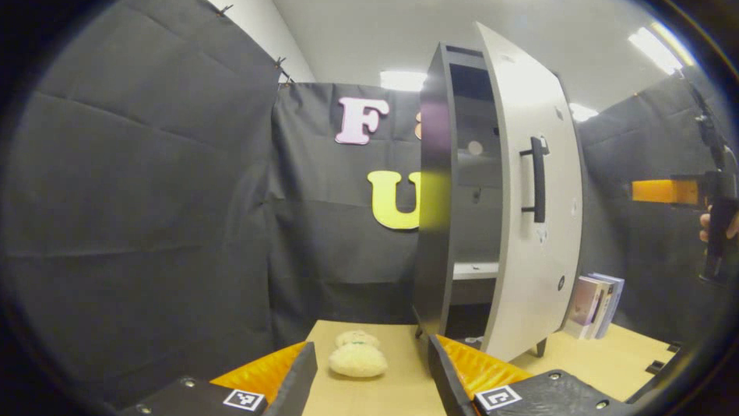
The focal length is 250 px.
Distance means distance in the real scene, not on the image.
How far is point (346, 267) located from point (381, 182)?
0.500 meters

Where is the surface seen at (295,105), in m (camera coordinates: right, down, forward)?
(-0.435, -0.691, 1.323)

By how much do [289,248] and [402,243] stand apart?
0.527 m

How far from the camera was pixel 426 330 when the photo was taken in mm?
621

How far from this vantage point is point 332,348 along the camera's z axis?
0.699m

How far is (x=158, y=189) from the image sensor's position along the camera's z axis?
0.554 meters

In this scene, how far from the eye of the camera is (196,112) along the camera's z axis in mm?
689

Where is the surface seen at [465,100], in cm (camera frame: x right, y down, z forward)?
(37.9, -48.2, 85.1)

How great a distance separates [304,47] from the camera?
2.410 meters

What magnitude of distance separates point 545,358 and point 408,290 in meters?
0.705

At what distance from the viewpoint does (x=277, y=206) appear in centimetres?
112.4

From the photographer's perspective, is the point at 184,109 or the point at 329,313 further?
the point at 329,313

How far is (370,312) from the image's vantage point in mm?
1063

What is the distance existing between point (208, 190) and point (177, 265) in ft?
1.079

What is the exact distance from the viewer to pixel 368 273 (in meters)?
1.092

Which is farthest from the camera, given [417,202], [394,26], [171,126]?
[394,26]

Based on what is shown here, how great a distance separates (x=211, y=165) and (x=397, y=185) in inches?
34.36

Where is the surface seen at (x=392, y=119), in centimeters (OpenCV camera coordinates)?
(14.0, -59.3, 139.0)

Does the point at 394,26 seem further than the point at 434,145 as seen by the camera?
Yes

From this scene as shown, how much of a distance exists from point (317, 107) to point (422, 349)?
1457 millimetres

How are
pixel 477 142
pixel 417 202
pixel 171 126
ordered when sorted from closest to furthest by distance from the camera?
pixel 171 126, pixel 477 142, pixel 417 202

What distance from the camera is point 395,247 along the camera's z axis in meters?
1.126
